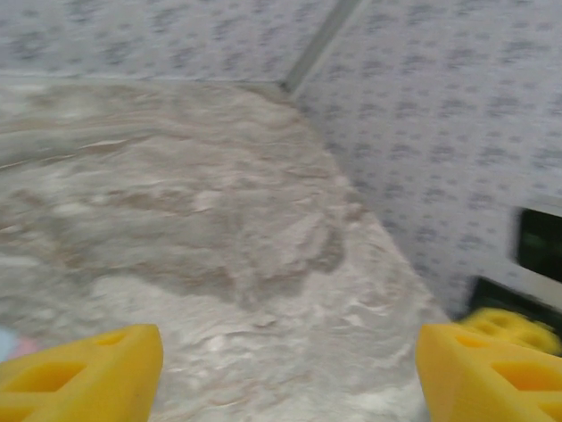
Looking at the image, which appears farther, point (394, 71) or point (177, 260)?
point (394, 71)

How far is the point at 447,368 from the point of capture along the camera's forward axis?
0.250ft

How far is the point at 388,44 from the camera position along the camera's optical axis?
2.304 feet

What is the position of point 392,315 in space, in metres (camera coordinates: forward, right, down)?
(0.599, 0.191, 0.180)

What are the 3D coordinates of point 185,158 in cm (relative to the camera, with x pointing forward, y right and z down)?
(54.2, -14.7, -8.1)

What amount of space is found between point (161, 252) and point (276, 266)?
168 mm

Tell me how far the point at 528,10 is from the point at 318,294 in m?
0.56

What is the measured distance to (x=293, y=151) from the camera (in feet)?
2.32

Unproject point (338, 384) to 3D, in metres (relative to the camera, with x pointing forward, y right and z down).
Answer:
(0.468, 0.078, 0.234)

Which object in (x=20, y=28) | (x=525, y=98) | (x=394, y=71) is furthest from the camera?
(x=394, y=71)

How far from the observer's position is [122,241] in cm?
41.6

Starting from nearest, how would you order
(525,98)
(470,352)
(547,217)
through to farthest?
(470,352), (547,217), (525,98)

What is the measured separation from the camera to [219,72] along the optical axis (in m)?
0.71

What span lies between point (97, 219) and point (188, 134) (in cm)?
21.9

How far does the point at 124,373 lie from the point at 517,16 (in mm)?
726

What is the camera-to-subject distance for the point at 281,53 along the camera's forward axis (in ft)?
2.53

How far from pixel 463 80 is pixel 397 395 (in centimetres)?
54.8

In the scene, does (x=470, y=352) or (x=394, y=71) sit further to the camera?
(x=394, y=71)

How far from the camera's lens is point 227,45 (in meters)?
0.66

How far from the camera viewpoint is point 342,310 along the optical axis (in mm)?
544

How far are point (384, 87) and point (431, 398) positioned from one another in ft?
2.41

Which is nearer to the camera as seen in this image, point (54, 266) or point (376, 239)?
point (54, 266)

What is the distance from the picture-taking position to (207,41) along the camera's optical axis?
61.8cm
